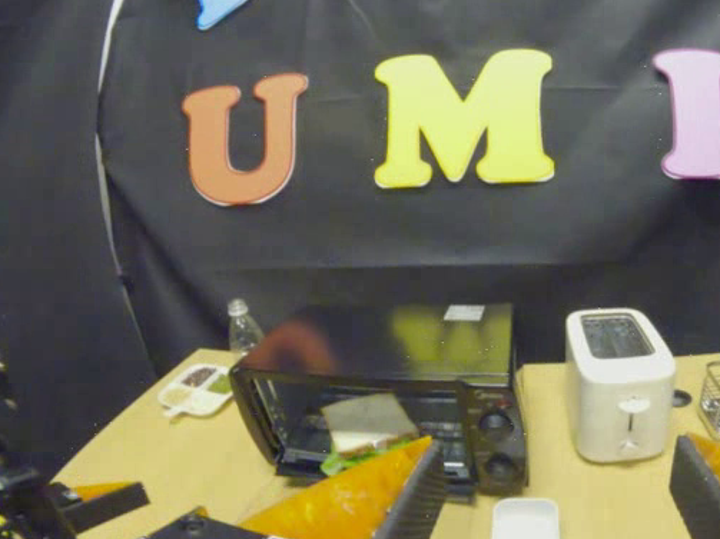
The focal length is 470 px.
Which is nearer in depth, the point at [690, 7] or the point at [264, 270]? The point at [690, 7]
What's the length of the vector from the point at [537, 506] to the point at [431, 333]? 27.8 cm
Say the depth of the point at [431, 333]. 58.0 cm
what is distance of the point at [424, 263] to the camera 90.9 cm
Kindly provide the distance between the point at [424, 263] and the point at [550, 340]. 31.4 cm
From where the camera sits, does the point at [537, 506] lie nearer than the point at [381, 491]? No
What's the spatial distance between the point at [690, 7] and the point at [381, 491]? 102.5 cm
